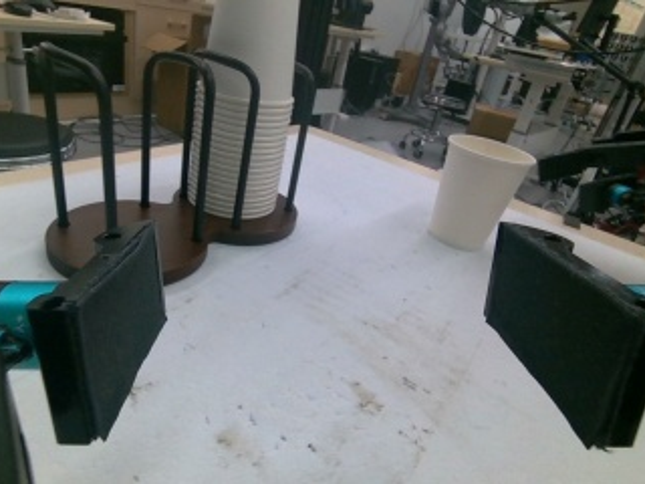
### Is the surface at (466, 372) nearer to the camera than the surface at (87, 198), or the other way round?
The surface at (466, 372)

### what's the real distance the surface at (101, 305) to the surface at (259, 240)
272 mm

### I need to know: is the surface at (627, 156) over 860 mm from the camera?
Nope

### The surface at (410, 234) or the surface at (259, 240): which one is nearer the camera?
The surface at (259, 240)

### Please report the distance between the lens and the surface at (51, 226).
283 mm

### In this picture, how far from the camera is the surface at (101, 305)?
70 mm

